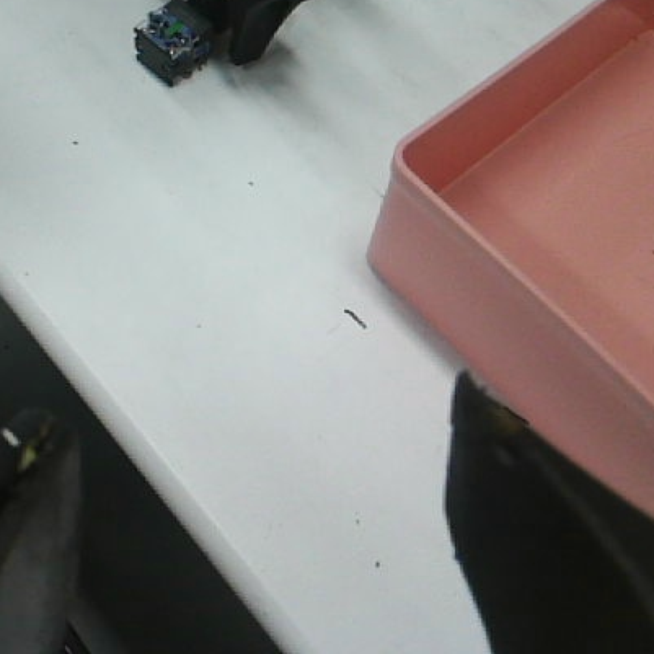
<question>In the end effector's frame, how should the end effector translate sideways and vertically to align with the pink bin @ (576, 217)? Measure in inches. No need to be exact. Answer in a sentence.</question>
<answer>It's 8 inches right and 3 inches down in the gripper's frame.</answer>
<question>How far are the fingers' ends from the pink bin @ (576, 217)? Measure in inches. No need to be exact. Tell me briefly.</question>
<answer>The gap is 16 inches.</answer>
